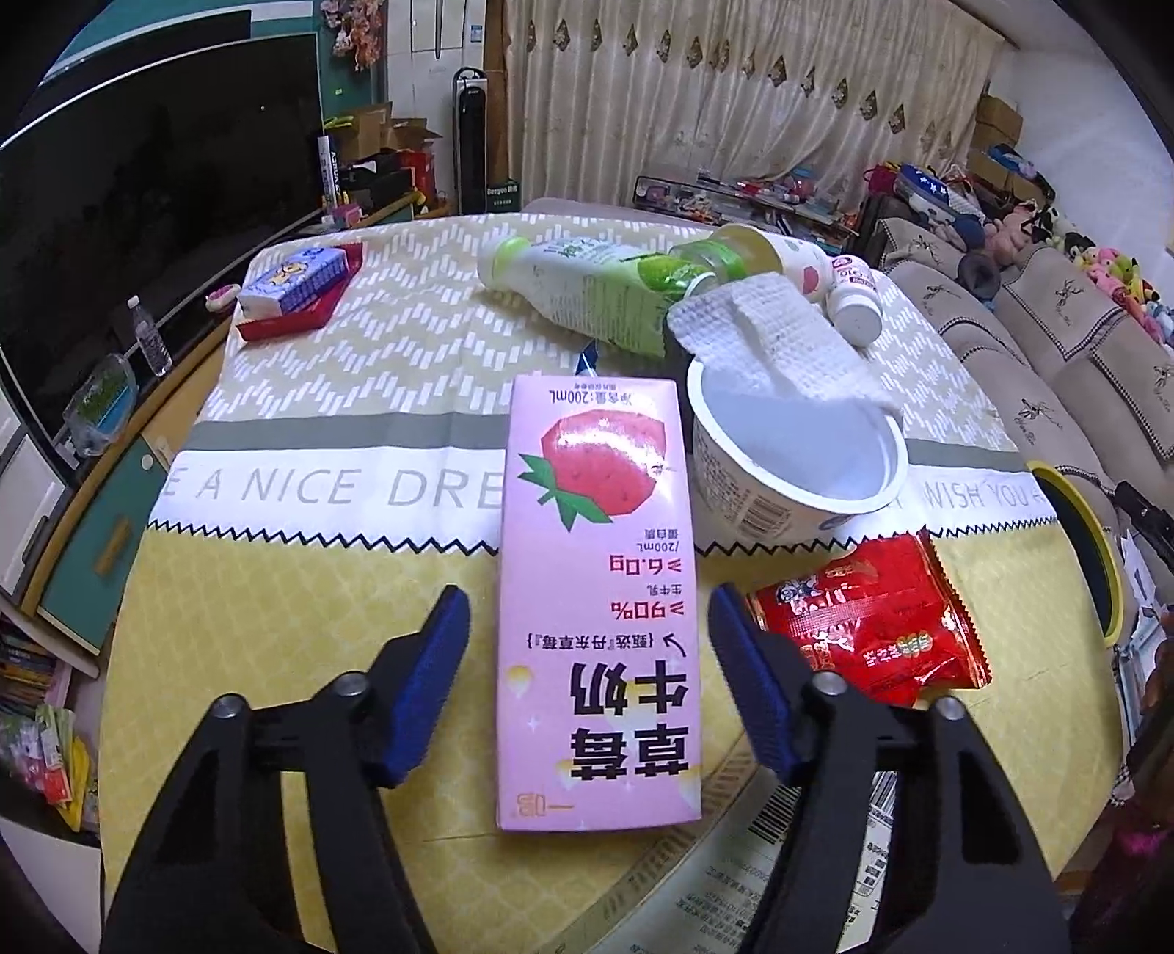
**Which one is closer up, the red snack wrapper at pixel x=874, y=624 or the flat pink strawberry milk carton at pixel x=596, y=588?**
The flat pink strawberry milk carton.

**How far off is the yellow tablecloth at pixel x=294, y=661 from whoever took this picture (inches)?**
Approximately 5.0 in.

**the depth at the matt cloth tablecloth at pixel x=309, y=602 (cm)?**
Approximately 14.2 cm.

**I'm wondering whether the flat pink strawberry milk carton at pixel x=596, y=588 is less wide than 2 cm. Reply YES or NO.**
NO.

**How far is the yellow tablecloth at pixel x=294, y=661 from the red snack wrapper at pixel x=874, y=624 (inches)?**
Approximately 8.2 in.

